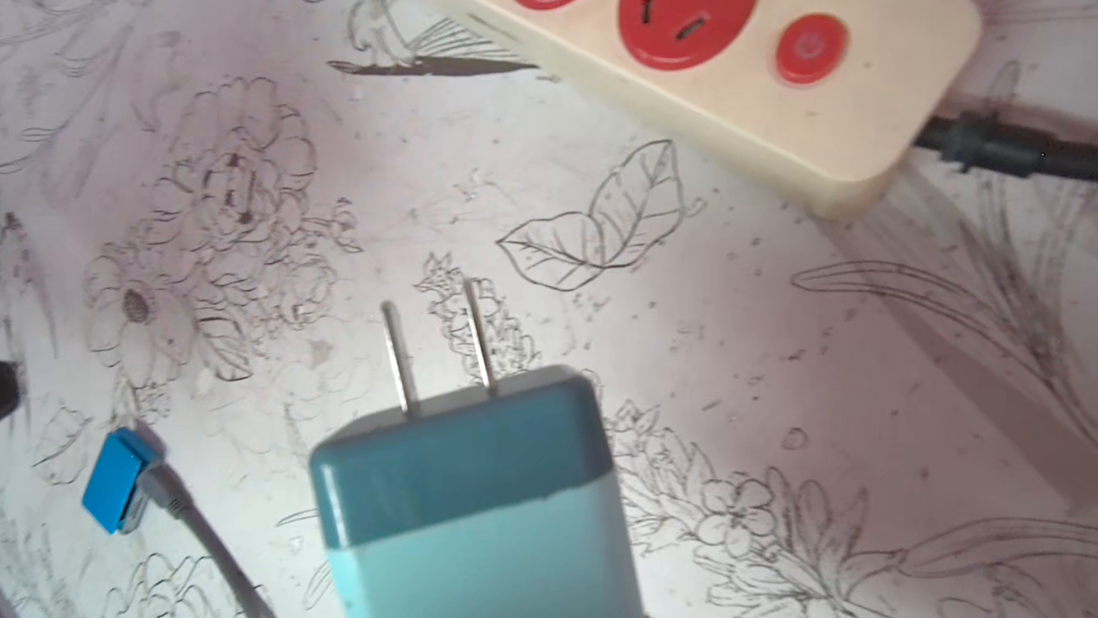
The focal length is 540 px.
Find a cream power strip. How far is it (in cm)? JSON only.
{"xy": [780, 48], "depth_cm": 13.3}
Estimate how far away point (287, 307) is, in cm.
23.6
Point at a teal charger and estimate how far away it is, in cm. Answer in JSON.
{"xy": [468, 492], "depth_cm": 7.0}
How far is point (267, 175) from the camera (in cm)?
24.7
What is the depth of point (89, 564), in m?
0.28
